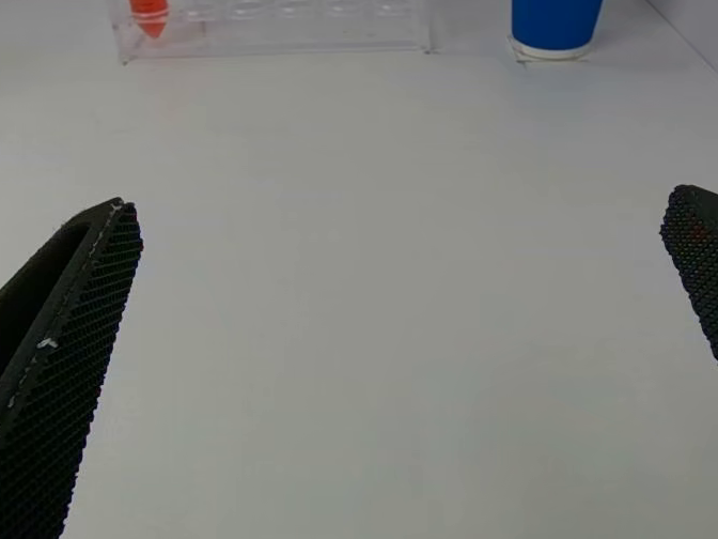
[request] Can you estimate how far the spot at (215, 240) is from the spot at (584, 522)?
Options: 943 mm | 213 mm | 350 mm | 574 mm
[reply] 213 mm
[request] What's the difference between how far the spot at (427, 297) is and how far the spot at (622, 472) is from the camera?
Options: 33 mm | 70 mm | 15 mm | 151 mm
[reply] 70 mm
[request] I need the actual distance from the spot at (235, 22) to the spot at (162, 197), not the on-screen one.
Options: 64 mm | 34 mm | 118 mm | 219 mm
[reply] 219 mm
[request] Estimate the camera's range to the spot at (584, 522).
Options: 232 mm | 333 mm
[reply] 232 mm
[request] Report the depth value at the spot at (235, 22).
Options: 536 mm | 2463 mm | 1149 mm | 250 mm
[reply] 536 mm
[request] When you look at this picture and think about how far things are from the camera, which would you say is nearer, the spot at (162, 197) or the spot at (451, 388)?
Options: the spot at (162, 197) | the spot at (451, 388)
[reply] the spot at (451, 388)
